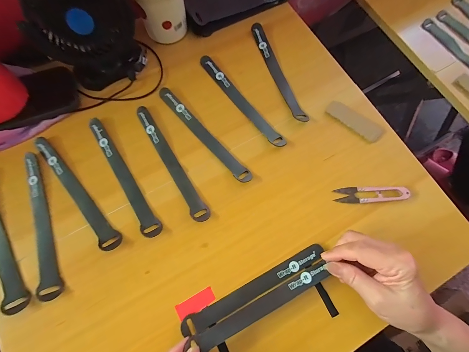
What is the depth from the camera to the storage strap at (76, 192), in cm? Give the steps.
Edges: (34, 142), (116, 247)
Real span parallel to the image plane ≈ 18.1 cm
Span in the image = √((116 − 34)² + (247 − 142)²) = 133 px
Focal length ≈ 230 px
Distance = focal length × real span / span in the image = 230 × 18.1 / 133 = 31.3 cm
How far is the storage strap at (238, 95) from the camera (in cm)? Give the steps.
Edges: (201, 57), (282, 146)
Real span parallel to the image plane ≈ 18.8 cm
Span in the image = √((282 − 201)² + (146 − 57)²) = 120 px
Distance = focal length × real span / span in the image = 230 × 18.8 / 120 = 36.0 cm
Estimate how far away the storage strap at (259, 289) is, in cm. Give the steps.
Edges: (181, 330), (323, 250)
Real span parallel to the image plane ≈ 20.4 cm
Span in the image = √((323 − 181)² + (330 − 250)²) = 163 px
Distance = focal length × real span / span in the image = 230 × 20.4 / 163 = 28.8 cm
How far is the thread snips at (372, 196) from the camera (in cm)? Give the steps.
Edges: (334, 192), (410, 191)
Real span parallel to the image plane ≈ 10.6 cm
Span in the image = √((410 − 334)² + (192 − 191)²) = 76 px
Distance = focal length × real span / span in the image = 230 × 10.6 / 76 = 32.1 cm
